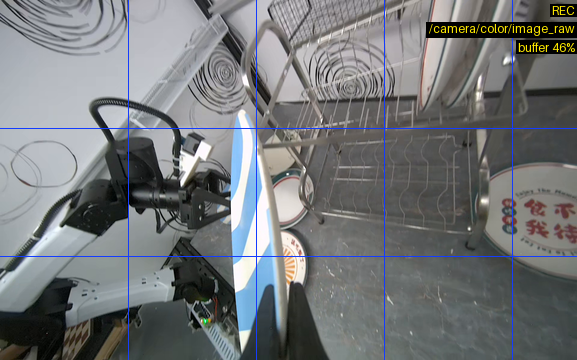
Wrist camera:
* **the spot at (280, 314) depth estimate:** 7 cm
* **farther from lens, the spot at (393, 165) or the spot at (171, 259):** The spot at (171, 259)
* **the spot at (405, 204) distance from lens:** 48 cm
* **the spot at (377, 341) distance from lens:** 38 cm
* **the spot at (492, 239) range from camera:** 36 cm
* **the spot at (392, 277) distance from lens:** 42 cm
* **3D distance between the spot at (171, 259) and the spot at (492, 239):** 98 cm
